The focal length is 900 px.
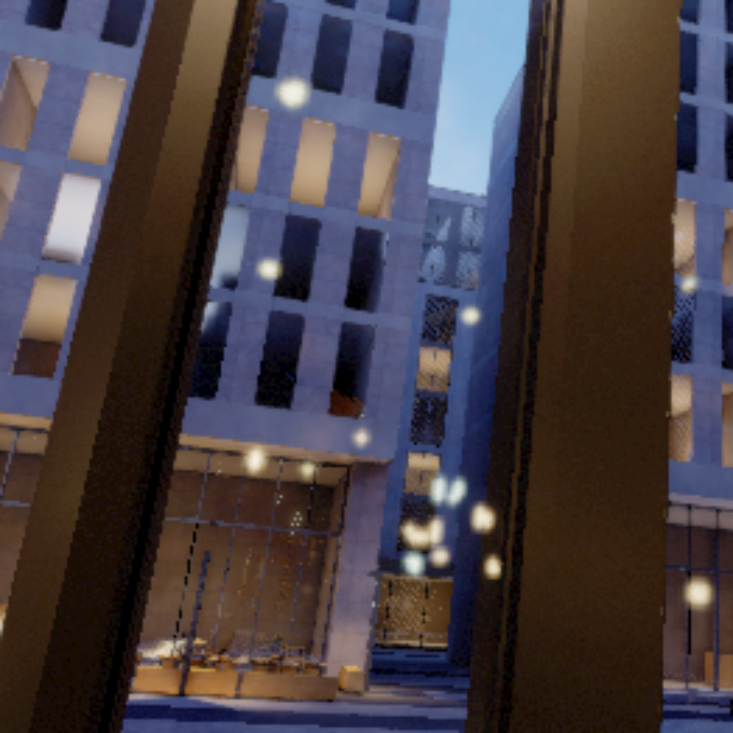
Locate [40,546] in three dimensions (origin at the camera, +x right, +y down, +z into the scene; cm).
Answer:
(-39, 22, 123)

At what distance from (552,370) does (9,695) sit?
2.65 ft

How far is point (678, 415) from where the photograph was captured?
32.5m

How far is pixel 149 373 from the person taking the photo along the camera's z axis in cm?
127

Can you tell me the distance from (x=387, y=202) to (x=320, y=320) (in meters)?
5.52

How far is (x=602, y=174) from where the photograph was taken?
1.46m

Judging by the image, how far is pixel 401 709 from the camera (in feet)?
64.6

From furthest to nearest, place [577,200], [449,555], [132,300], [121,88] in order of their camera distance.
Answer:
[449,555] > [121,88] > [577,200] > [132,300]

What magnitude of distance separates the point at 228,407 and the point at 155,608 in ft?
31.8

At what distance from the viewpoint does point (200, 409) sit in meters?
25.4

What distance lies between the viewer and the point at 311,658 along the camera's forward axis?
30.6m

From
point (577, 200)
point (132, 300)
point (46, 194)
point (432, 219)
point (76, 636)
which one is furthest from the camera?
point (432, 219)

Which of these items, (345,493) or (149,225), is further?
(345,493)

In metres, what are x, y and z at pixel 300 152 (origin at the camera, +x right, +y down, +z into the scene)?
(-1.93, -7.08, 30.11)

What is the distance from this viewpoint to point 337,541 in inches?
1064

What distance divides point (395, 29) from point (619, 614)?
2997 centimetres

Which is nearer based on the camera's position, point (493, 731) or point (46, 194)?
point (493, 731)

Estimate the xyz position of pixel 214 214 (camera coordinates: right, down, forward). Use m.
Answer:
(-0.21, -0.23, 1.37)

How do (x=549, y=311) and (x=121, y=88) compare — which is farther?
(x=121, y=88)

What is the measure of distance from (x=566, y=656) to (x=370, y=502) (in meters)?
25.3

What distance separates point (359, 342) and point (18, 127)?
11850mm

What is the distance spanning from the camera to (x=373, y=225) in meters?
27.3

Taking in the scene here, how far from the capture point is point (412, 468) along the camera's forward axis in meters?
57.6
